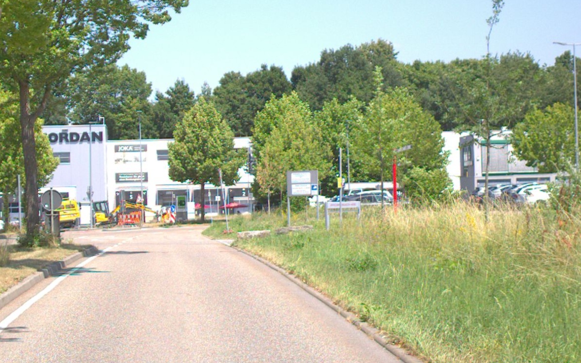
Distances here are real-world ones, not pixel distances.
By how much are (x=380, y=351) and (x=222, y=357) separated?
1.46m

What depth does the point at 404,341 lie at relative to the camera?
49.4ft

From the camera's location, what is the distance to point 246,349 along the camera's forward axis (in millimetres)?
15229

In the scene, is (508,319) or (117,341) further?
(117,341)

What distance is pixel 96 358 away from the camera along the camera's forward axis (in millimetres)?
14506

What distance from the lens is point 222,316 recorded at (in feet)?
62.5

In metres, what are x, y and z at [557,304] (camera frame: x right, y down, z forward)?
(2.41, 1.10, 15.34)

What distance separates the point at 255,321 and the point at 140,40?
74.7 feet

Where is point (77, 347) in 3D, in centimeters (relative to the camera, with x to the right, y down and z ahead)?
(-196, 153, 1546)

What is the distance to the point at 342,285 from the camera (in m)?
22.7

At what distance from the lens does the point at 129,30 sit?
1665 inches

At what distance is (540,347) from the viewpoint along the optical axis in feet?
40.4

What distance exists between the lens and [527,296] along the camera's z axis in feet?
52.2

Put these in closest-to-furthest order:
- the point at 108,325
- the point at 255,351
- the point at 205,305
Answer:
the point at 255,351 → the point at 108,325 → the point at 205,305

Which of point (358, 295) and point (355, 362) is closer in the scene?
point (355, 362)

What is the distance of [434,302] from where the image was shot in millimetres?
17850

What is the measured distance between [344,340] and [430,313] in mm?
963

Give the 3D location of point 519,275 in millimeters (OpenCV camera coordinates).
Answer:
(2536, 1032, 18782)

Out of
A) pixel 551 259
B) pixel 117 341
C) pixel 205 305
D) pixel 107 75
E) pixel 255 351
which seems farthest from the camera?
pixel 107 75

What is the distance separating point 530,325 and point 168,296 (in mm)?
9655

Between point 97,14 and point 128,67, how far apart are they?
5.61 feet

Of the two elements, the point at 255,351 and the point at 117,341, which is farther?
the point at 117,341

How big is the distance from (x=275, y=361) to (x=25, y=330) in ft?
12.9
